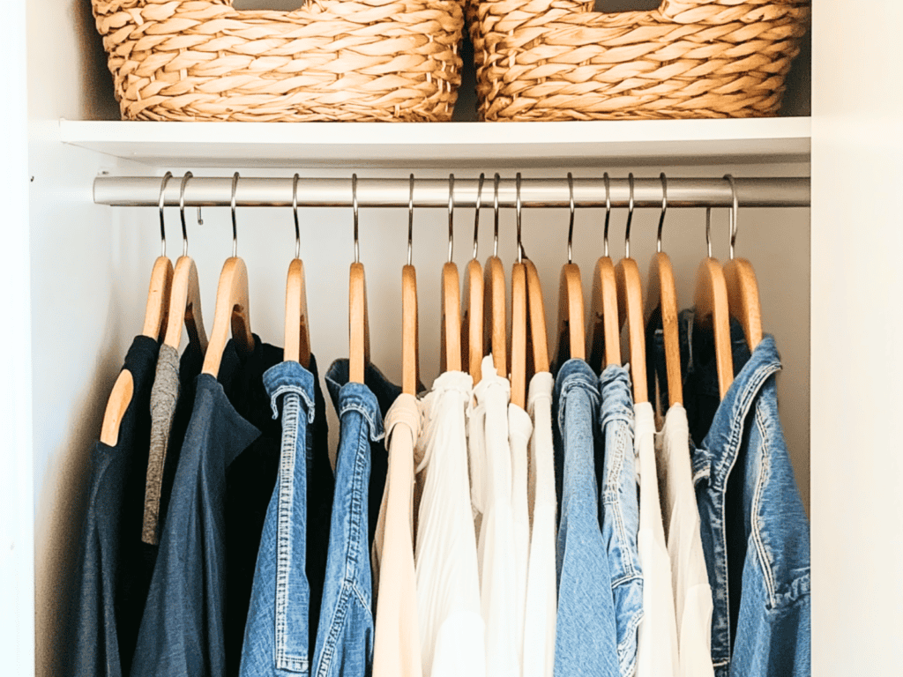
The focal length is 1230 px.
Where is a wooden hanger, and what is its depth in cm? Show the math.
Position in the image: (149, 329)
Edges: (111, 445), (171, 174)
Size in the image = sqrt((171 - 111)^2 + (445 - 174)^2) = 278 px
Actual size ≈ 24.0 cm
Distance = focal length * actual size / size in the image = 1230 * 24.0 / 278 = 106.2 cm
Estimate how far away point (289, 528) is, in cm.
97.6
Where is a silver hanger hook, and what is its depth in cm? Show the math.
Position in the image: (410, 222)
Edges: (409, 264), (411, 174)
Size in the image = sqrt((411 - 409)^2 + (264 - 174)^2) = 90 px
Actual size ≈ 8.1 cm
Distance = focal length * actual size / size in the image = 1230 * 8.1 / 90 = 110.7 cm
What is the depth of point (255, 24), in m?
1.010
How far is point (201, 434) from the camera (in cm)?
99.4
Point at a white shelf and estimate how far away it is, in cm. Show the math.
Position in the image: (444, 145)
Edges: (65, 139), (807, 145)
Size in the image = sqrt((807 - 65)^2 + (145 - 139)^2) = 742 px
Actual size ≈ 62.4 cm
Distance = focal length * actual size / size in the image = 1230 * 62.4 / 742 = 103.4 cm
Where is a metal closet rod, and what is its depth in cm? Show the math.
Position in the image: (441, 191)
Edges: (94, 191), (803, 191)
Size in the image = 803 - 94 = 709 px
Actual size ≈ 63.1 cm
Distance = focal length * actual size / size in the image = 1230 * 63.1 / 709 = 109.5 cm
